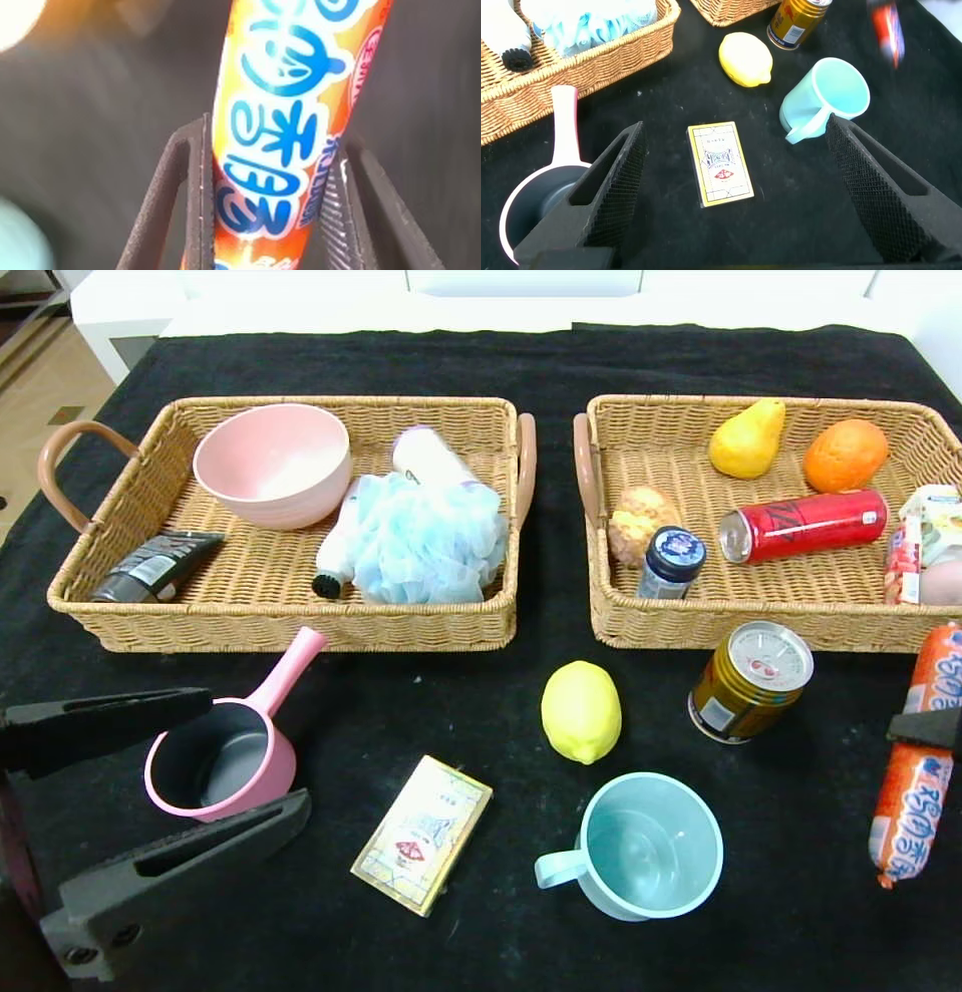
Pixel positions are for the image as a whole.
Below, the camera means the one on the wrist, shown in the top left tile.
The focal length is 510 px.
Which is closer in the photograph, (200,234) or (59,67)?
(200,234)

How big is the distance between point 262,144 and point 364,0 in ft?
0.11

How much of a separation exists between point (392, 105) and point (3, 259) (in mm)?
181

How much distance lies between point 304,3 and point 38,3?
68mm

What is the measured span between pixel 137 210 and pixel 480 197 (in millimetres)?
148

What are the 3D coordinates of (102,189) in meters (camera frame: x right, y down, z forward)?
(-0.066, 0.026, 0.238)

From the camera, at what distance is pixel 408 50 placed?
0.635 feet

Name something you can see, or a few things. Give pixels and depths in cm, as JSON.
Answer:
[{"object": "sausage", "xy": [299, 61], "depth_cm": 9.8}]

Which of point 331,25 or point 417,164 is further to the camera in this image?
point 417,164

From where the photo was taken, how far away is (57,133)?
0.23 m

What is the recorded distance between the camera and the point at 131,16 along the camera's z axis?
212 mm

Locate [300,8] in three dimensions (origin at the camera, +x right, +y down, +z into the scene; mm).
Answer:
(11, -23, 94)

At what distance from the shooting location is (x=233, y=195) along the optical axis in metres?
0.12

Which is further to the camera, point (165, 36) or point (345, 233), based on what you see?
point (165, 36)

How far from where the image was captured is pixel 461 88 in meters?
0.19

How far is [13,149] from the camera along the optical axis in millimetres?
241

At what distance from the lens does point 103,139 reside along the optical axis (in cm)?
23.0

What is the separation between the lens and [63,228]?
0.25 meters
